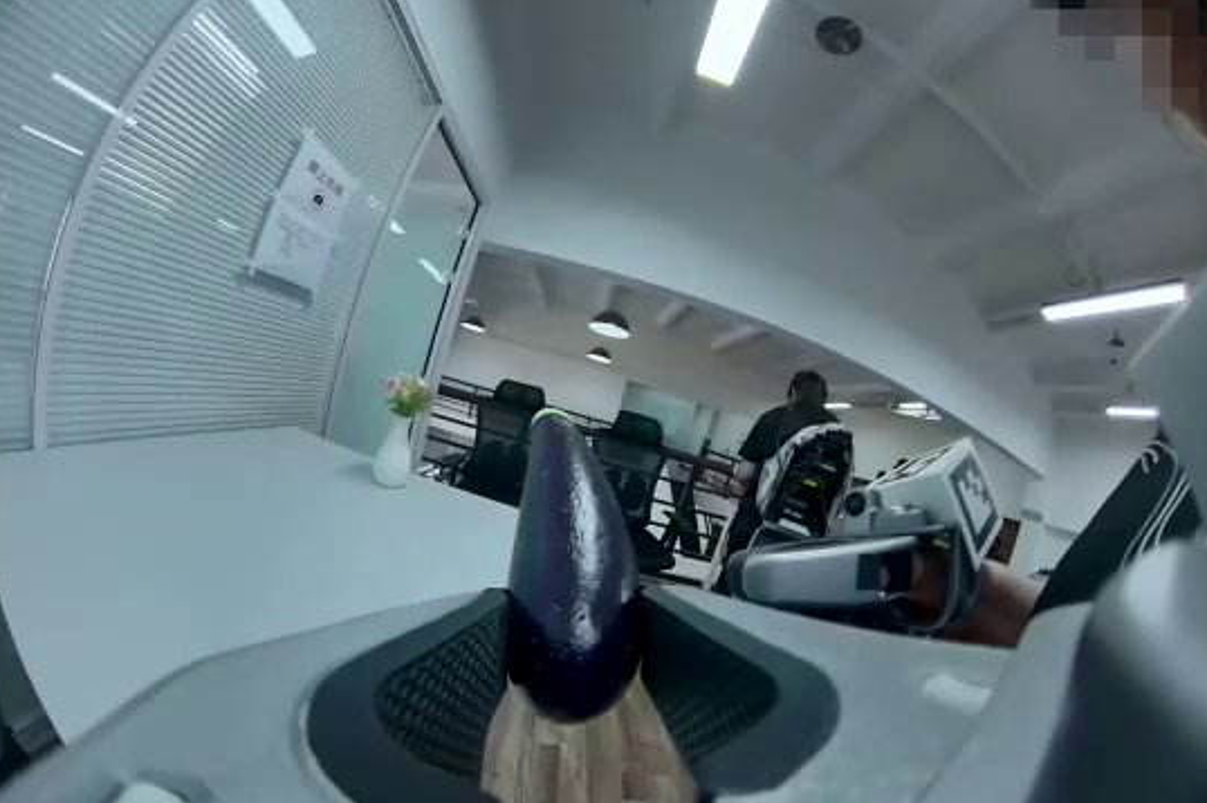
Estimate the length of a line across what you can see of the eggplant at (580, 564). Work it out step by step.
True size ≈ 4.0 cm
Endpoints: (510, 564), (636, 564)
Size in the image = 636 - 510 = 126 px
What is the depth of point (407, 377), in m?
0.858
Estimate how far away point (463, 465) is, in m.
2.279
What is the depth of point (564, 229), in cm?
248.9
